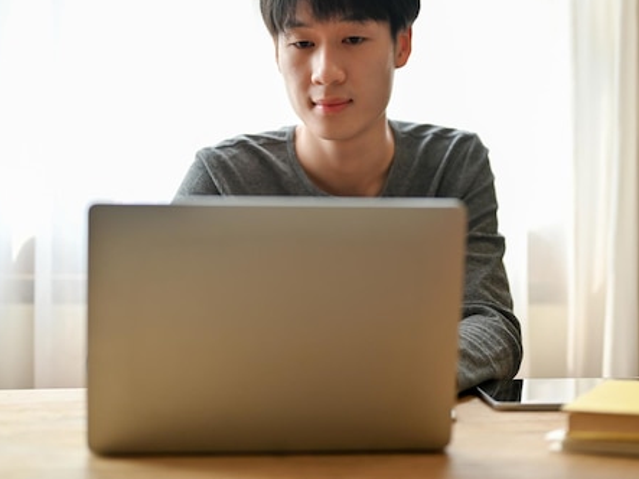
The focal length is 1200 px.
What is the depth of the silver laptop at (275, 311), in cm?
99.8
